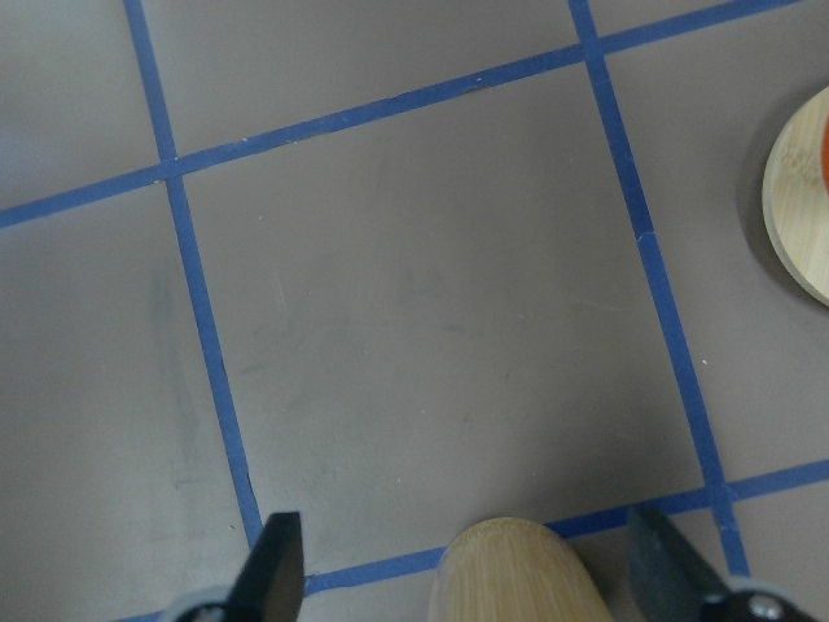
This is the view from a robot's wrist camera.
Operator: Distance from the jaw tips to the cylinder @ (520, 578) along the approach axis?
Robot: 7.4 centimeters.
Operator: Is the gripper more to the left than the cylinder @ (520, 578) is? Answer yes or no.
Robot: Yes.
